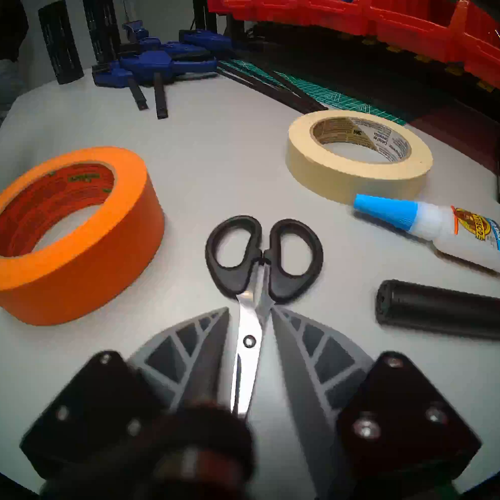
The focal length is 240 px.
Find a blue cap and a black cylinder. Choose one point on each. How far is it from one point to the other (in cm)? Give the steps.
Blue cap: at (399, 212), depth ≈ 14.1 cm
Black cylinder: at (404, 304), depth ≈ 10.2 cm
Offset in the image plane ≈ 5.2 cm
Depth offset = 14.1 - 10.2 = 3.9 cm
Straight-line distance = √(offset in the image plane² + depth offset²) = √(5.2² + 3.9²) = 6.5 cm
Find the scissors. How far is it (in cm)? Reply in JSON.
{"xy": [236, 282], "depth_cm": 12.3}
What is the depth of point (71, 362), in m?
0.104
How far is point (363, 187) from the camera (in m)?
0.155
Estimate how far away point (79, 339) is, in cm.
11.2
